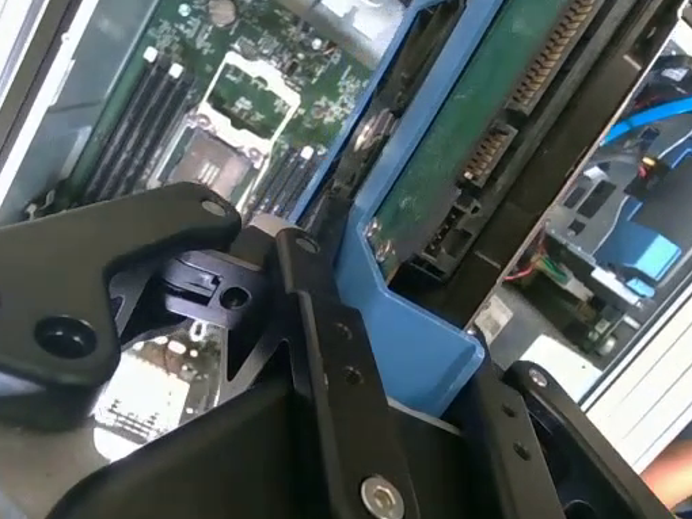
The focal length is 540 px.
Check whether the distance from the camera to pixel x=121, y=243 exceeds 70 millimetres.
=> Yes.
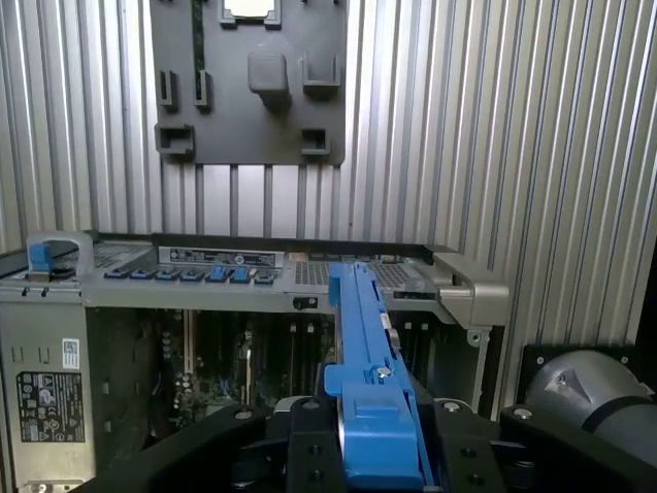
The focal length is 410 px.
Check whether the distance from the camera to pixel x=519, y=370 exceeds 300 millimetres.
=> Yes.
